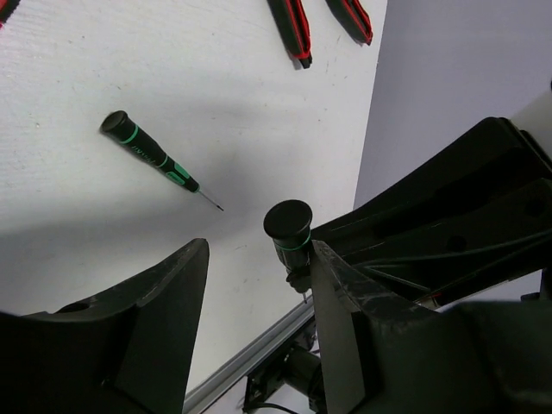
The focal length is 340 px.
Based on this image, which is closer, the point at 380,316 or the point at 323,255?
the point at 380,316

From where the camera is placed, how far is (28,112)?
187mm

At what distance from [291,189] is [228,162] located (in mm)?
136

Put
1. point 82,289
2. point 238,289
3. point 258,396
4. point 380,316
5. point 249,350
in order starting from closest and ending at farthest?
point 380,316 < point 82,289 < point 238,289 < point 249,350 < point 258,396

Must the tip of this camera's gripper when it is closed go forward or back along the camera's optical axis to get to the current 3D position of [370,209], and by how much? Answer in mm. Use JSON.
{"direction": "forward", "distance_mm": 24}

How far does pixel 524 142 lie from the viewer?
0.156 meters

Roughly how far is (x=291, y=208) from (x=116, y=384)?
8.8cm

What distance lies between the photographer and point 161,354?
0.087m

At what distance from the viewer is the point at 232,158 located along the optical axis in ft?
1.104

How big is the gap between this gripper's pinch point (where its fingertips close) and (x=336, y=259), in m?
0.043

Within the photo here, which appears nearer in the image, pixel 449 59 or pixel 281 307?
pixel 281 307

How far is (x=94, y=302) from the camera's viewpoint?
0.079 metres

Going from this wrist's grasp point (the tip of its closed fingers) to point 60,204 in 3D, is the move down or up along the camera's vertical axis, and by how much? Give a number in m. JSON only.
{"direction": "up", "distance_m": 0.020}

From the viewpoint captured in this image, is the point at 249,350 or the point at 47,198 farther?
the point at 249,350

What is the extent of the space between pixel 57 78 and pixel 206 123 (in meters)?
0.124

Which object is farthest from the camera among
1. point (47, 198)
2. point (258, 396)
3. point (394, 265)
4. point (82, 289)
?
point (258, 396)

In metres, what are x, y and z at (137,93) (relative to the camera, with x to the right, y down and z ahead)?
(-0.093, -0.082, 0.236)

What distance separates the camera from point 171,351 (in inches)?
3.71

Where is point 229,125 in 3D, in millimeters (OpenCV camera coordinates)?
(-38, -81, 322)

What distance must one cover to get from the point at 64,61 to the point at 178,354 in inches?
7.26

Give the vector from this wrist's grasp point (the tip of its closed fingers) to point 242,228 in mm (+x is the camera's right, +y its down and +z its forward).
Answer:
(-25, 3, 231)

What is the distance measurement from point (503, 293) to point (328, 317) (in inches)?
26.26

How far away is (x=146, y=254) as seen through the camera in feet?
0.915

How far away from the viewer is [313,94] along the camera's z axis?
434 millimetres

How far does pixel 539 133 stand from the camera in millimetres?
158

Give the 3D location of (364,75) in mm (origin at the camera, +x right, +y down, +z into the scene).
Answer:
(155, -220, 550)

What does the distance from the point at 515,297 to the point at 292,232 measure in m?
0.654
